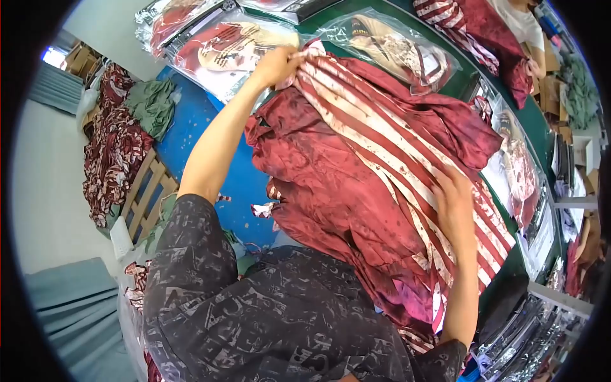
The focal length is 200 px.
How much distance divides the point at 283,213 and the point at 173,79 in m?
1.769

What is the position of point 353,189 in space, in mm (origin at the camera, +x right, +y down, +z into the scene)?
(77, -11, 377)

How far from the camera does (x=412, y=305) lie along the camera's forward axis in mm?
474

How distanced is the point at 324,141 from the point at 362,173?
10.8cm

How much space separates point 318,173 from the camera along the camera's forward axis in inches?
15.69

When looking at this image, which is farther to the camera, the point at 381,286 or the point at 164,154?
the point at 164,154

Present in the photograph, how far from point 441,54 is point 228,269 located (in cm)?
69.0

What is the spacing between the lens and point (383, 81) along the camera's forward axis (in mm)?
386

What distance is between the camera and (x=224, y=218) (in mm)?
1206

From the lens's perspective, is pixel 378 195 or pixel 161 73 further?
pixel 161 73

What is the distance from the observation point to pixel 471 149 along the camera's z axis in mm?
354

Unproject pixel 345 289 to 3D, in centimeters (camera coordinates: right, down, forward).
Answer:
(6.0, 17.9, 34.0)

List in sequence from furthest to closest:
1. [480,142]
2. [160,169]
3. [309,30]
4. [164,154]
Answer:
1. [164,154]
2. [160,169]
3. [309,30]
4. [480,142]

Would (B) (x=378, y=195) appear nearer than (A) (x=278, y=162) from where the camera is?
Yes

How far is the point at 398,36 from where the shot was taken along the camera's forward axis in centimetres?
36.5

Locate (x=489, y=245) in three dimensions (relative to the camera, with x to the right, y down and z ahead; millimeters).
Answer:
(487, 140, 366)

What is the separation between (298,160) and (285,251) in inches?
9.11

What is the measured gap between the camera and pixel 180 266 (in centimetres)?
16.7

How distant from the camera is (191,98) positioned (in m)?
1.223

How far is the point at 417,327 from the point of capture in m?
0.500

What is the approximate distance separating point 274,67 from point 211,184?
0.247 meters

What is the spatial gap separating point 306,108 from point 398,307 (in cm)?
66.8

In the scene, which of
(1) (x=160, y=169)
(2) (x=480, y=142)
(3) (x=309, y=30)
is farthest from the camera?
(1) (x=160, y=169)
